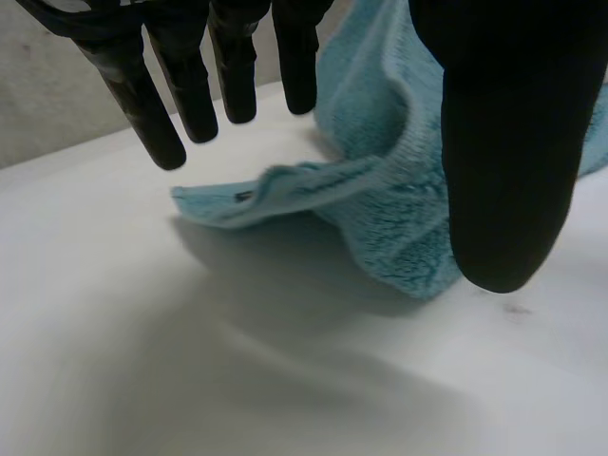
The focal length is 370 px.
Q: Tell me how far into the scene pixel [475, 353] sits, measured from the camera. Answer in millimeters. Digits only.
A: 256
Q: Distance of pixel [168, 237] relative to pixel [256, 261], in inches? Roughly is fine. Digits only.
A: 4
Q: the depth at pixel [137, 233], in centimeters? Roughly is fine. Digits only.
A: 37
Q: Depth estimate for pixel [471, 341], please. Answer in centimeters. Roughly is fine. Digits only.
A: 26
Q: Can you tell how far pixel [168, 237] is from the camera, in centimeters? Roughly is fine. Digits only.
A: 37
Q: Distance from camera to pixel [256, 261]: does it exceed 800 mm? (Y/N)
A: N
